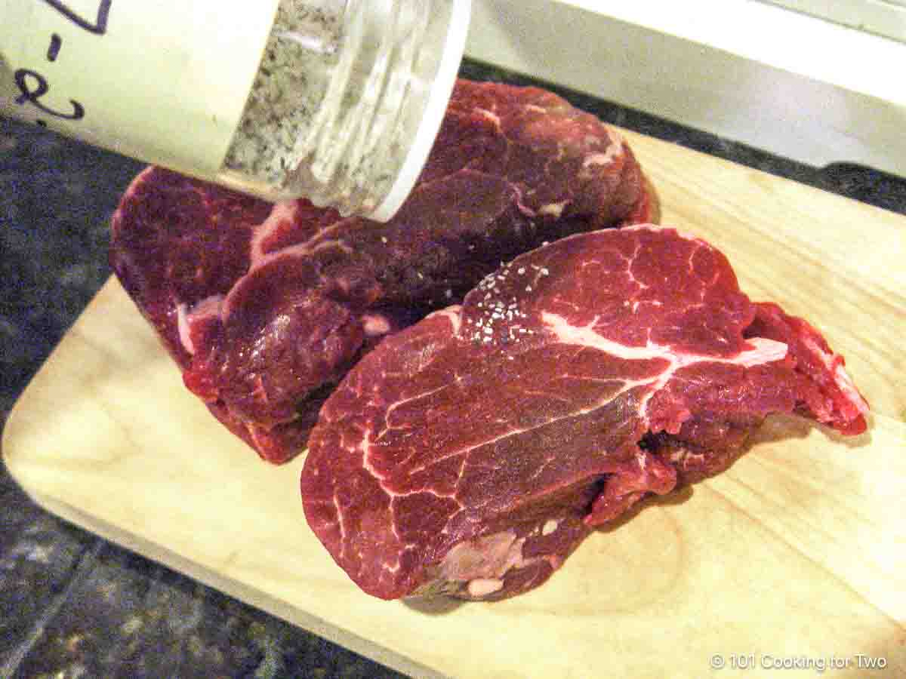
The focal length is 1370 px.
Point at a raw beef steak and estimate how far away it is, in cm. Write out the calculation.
Position in the image: (554, 411)
Endpoints: (309, 515), (799, 321)
Size in the image = sqrt((799 - 309)^2 + (515 - 321)^2) = 527 px
Physical size: about 13.5 cm
Distance = focal length * physical size / size in the image = 1370 * 13.5 / 527 = 35.1 cm
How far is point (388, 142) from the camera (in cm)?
31.7
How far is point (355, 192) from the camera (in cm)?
32.5
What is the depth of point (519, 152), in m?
0.381
